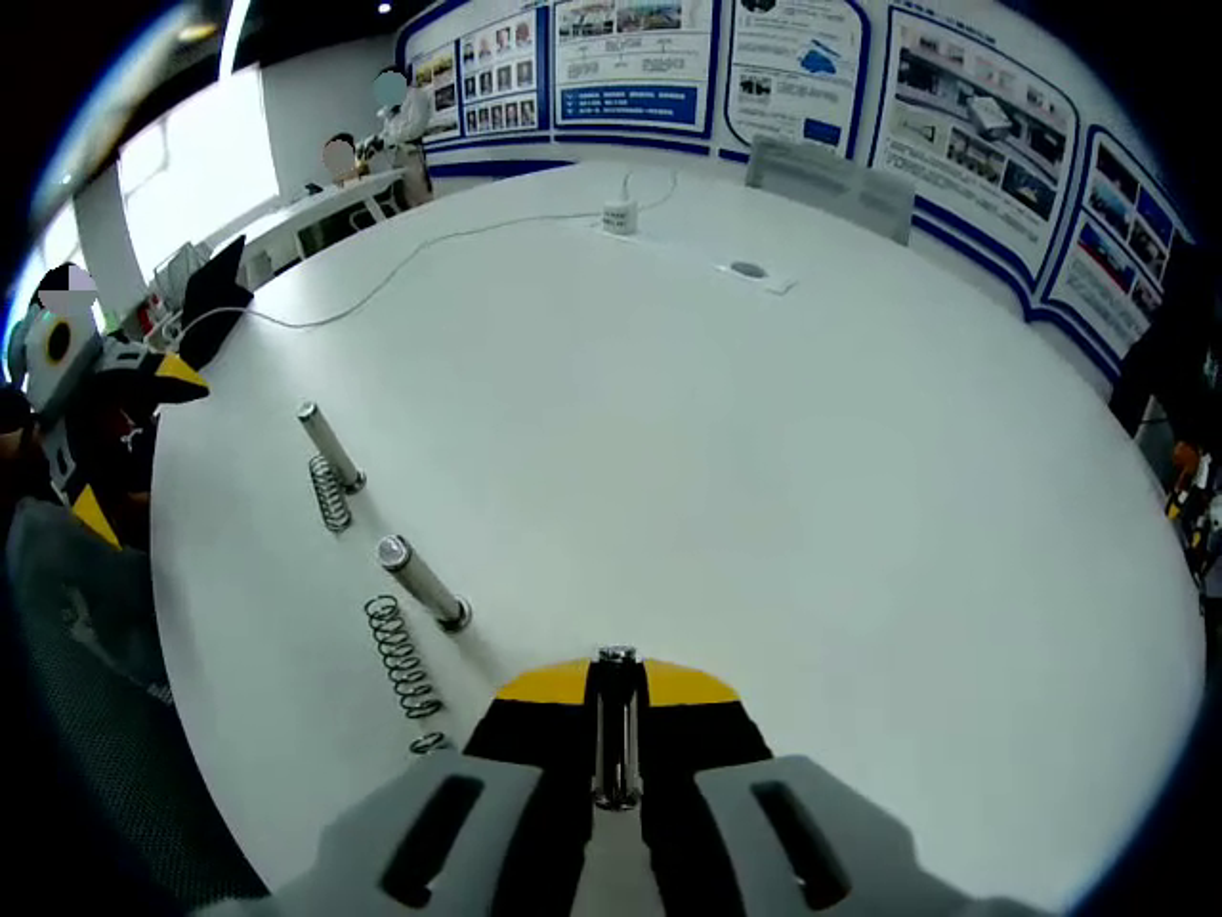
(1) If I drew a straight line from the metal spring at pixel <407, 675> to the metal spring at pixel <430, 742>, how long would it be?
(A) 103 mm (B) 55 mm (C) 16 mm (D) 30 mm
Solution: D
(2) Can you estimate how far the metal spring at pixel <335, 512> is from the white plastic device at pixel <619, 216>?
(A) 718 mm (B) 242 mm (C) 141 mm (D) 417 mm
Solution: D
